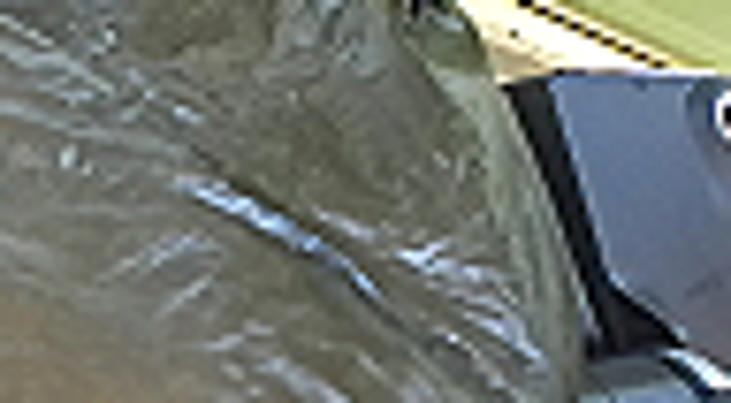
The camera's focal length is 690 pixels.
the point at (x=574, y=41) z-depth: 92.1 cm
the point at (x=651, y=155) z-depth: 59.9 cm
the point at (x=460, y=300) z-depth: 14.8 cm
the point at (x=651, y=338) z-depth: 52.7 cm
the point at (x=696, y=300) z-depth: 56.3 cm
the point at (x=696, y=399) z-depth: 41.2 cm
